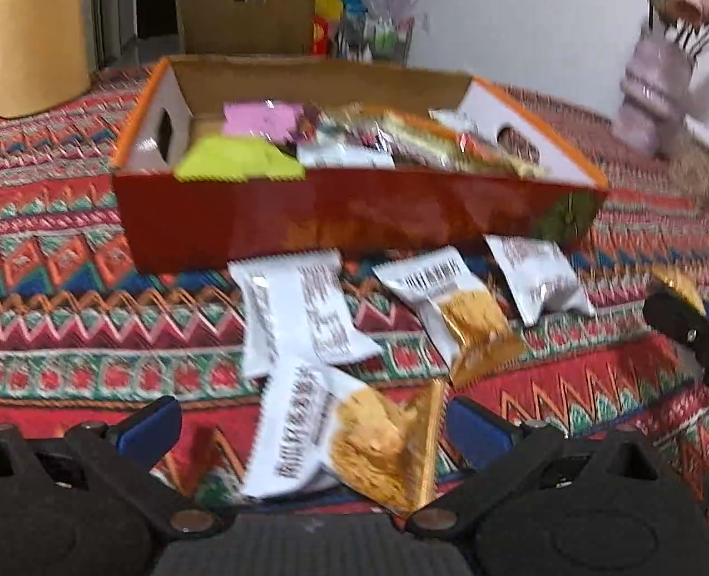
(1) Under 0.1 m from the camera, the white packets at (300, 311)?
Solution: Nope
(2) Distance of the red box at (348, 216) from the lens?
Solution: 0.223 m
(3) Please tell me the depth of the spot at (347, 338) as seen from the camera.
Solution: 0.195 m
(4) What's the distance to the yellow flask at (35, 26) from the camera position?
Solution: 0.299 m
